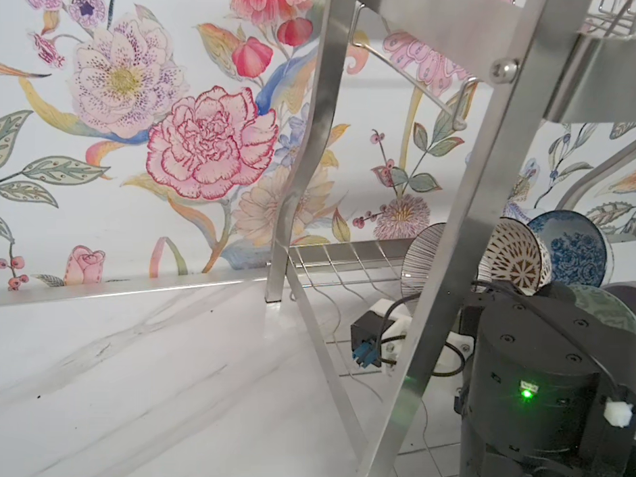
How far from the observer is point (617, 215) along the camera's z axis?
865mm

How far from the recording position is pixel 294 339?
20.89 inches

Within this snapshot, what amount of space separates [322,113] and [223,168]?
20.2 centimetres

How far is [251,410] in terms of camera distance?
0.447 meters

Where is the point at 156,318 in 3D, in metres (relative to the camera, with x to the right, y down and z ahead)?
(-0.194, 0.090, 0.516)

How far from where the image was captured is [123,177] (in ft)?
1.690

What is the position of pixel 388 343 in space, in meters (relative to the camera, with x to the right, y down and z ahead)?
(0.054, 0.080, 0.376)

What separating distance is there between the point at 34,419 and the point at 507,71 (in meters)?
0.453

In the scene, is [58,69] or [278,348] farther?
[278,348]

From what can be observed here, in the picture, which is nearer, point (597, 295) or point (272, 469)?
point (272, 469)

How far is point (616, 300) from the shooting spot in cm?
44.8

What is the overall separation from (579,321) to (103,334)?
44.6 cm

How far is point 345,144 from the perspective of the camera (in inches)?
23.85

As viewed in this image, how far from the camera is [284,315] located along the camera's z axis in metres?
0.557

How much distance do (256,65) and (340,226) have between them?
9.94 inches

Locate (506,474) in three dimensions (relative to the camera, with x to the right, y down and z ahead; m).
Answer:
(0.097, 0.118, 0.251)

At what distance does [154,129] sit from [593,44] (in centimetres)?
43.0

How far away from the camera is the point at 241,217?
60.4cm

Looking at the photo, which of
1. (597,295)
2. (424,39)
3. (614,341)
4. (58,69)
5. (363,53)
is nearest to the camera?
(614,341)

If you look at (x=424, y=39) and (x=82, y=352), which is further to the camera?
(x=82, y=352)

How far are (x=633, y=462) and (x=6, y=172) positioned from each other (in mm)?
576

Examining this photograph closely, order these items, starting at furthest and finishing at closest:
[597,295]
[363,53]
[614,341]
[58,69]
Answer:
[363,53]
[597,295]
[58,69]
[614,341]

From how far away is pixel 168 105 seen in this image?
1.619 ft
